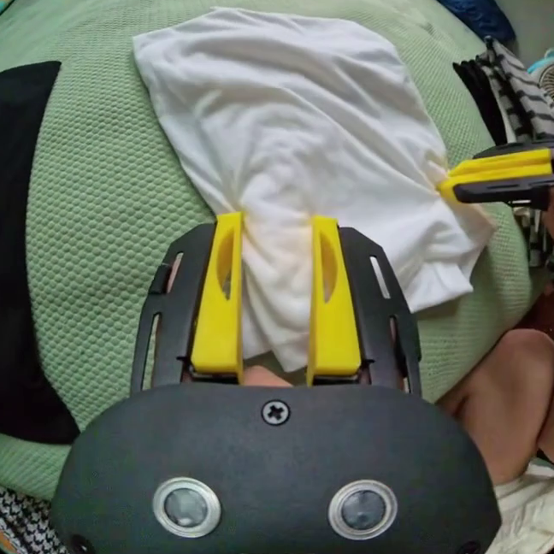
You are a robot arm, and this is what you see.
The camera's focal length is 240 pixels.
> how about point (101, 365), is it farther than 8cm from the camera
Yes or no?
yes
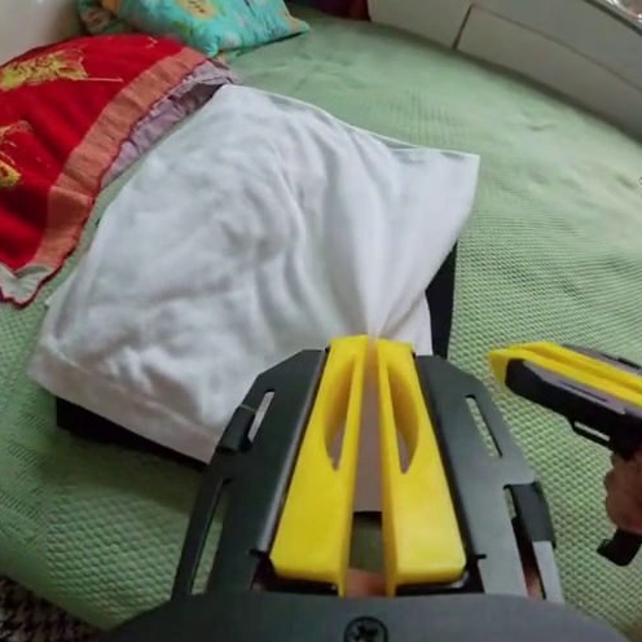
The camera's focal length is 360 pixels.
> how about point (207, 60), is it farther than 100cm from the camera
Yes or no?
no
